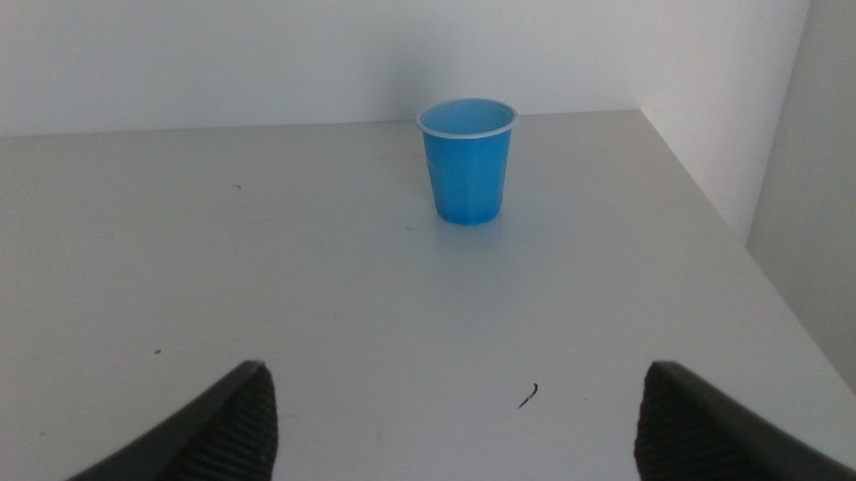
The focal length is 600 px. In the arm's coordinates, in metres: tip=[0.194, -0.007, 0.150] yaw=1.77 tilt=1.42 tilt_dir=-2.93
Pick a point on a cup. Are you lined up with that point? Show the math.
Cup: at (467, 159)
Going straight down, the gripper lands: below the picture
Offset right in the picture: about 0.014 m
Offset up in the picture: about 0.294 m
Picture right, in the arm's axes = (cos(yaw), sin(yaw)) = (cos(1.77), sin(1.77)) = (-0.198, 0.980)
Picture up, in the arm's axes = (-sin(yaw), cos(yaw)) = (-0.980, -0.198)
Move = offset right * picture right + offset up * picture up = 0.014 * (-0.198, 0.980) + 0.294 * (-0.980, -0.198) = (-0.291, -0.044) m
Target = tip + move = (0.194, -0.007) + (-0.291, -0.044) = (-0.097, -0.051) m
Distance to move = sqrt((-0.291)^2 + (-0.044)^2) = 0.294 m
Lined up (within 0.02 m)? 0.294 >= 0.02, so no
